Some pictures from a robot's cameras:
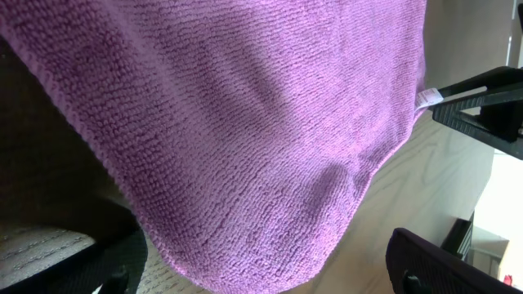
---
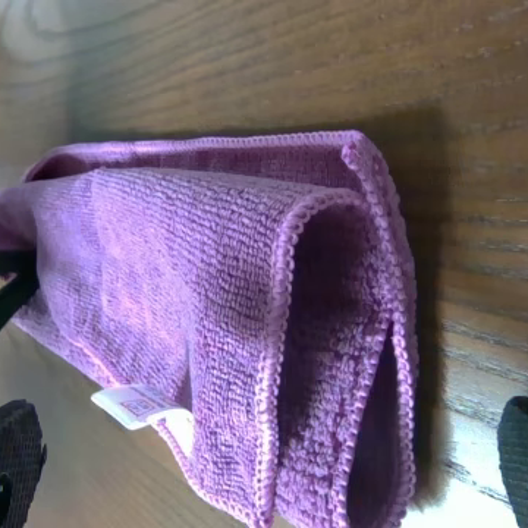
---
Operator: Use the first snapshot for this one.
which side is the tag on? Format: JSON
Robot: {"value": "right"}
